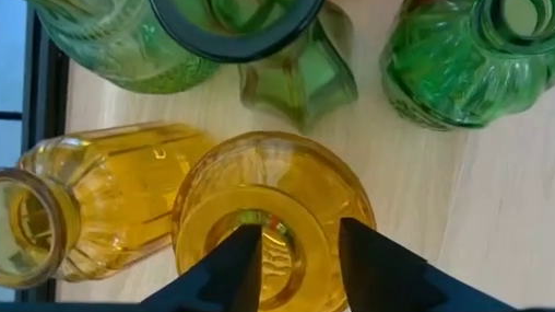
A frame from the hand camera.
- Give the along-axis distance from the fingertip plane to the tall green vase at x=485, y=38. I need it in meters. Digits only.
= 0.019
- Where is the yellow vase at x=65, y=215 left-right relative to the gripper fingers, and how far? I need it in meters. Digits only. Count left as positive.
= 0.070
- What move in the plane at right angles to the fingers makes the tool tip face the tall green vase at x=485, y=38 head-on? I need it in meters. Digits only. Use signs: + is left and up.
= (-0.058, 0.056)
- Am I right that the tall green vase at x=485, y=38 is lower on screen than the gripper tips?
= no
